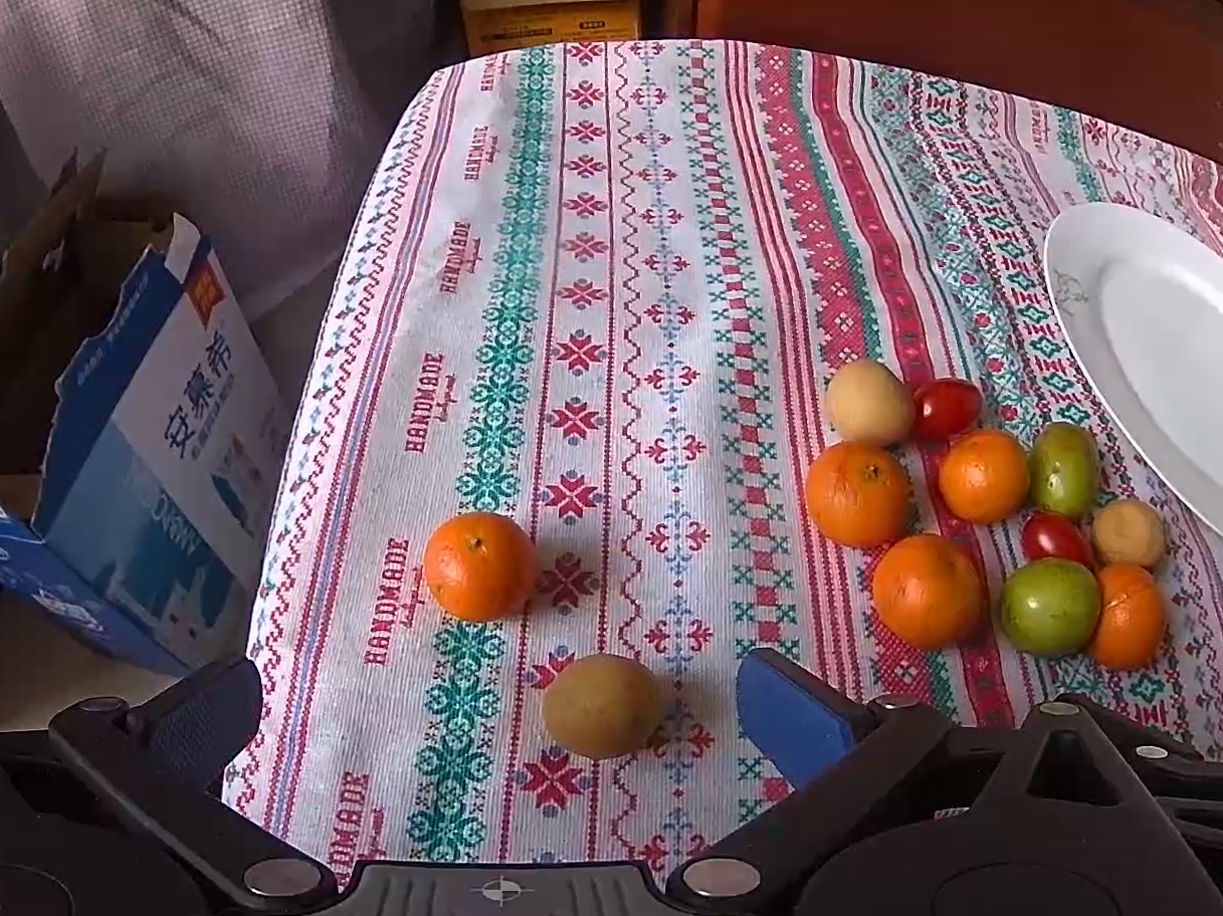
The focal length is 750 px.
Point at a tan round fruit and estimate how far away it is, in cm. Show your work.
Pixel: (605, 703)
Opposite edges: (542, 706), (662, 706)
Apparent span = 662 - 542 = 120 px
Physical span: about 2.9 cm
Depth = focal length * physical span / apparent span = 750 * 2.9 / 120 = 18.1 cm
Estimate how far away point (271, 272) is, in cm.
53.8
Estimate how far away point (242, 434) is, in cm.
54.2
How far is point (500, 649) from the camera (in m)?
0.20
